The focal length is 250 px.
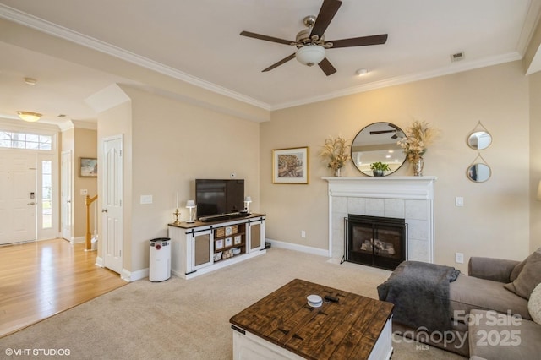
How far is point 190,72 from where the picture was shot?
3846 mm

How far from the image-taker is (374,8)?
2.41 meters

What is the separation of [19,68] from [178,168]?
7.29 ft

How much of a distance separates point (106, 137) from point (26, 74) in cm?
120

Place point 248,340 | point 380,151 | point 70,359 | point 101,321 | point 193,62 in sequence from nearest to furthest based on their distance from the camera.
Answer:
point 248,340 → point 70,359 → point 101,321 → point 193,62 → point 380,151

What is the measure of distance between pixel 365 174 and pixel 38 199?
7468 mm

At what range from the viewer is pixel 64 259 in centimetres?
465

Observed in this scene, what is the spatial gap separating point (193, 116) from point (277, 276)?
3056 millimetres

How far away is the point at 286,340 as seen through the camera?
5.12ft

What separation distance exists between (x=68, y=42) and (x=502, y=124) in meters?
5.43

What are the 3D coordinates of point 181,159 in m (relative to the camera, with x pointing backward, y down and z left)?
(-4.32, -0.35, 1.51)

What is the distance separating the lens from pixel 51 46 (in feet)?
8.93

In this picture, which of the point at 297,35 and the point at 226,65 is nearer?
the point at 297,35

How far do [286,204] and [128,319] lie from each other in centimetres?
349

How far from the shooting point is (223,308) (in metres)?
2.92

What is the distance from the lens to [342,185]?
4648mm

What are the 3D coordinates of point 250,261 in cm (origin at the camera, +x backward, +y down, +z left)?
(-460, 147, 36)

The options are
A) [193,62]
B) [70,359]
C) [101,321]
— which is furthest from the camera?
[193,62]

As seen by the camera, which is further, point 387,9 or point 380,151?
point 380,151

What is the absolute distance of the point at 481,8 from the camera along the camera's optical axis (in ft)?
7.94

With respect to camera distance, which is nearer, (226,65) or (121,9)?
(121,9)

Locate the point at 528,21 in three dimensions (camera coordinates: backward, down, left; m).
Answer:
(-2.61, -1.63, -2.65)

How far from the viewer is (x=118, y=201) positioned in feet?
12.9
